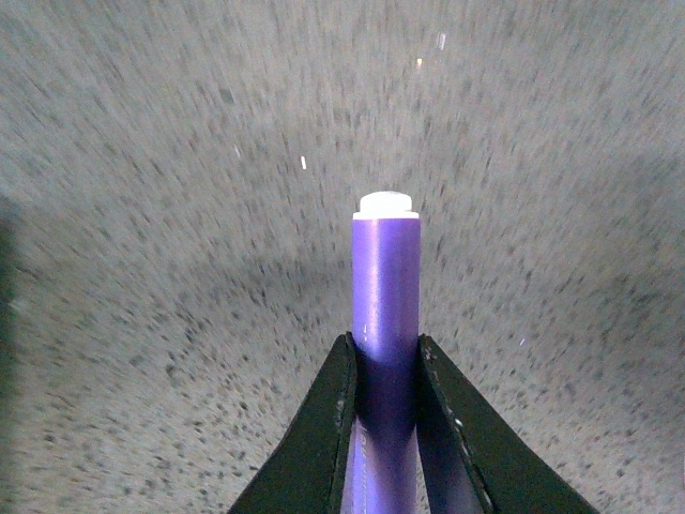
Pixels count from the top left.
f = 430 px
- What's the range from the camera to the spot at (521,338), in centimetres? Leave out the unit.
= 14.7
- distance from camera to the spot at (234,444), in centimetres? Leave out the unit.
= 13.3
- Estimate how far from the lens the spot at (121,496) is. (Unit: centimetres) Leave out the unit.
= 12.9
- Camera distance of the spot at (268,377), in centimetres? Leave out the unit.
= 13.7
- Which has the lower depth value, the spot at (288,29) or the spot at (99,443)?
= spot at (99,443)
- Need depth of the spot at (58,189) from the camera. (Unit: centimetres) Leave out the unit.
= 13.9
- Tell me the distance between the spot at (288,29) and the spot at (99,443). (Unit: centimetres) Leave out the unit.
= 15.3
